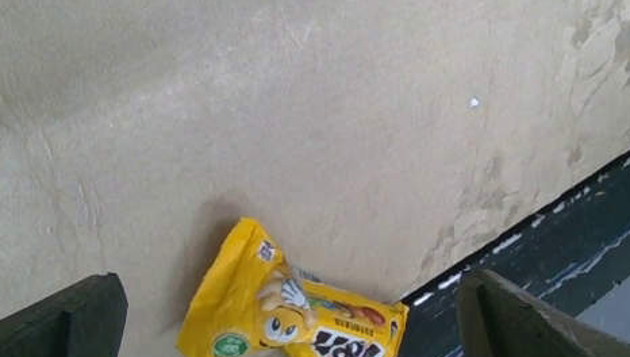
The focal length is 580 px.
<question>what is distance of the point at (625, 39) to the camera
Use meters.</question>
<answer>About 0.335 m</answer>
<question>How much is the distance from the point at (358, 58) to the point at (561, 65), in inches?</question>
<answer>About 5.4 in</answer>
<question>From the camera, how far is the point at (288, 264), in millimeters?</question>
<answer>About 244 mm</answer>
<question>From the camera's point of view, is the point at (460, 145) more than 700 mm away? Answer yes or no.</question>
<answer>No</answer>
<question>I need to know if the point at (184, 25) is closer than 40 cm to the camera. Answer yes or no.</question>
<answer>Yes</answer>
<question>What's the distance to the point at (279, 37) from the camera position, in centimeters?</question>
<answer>About 22.0 cm</answer>
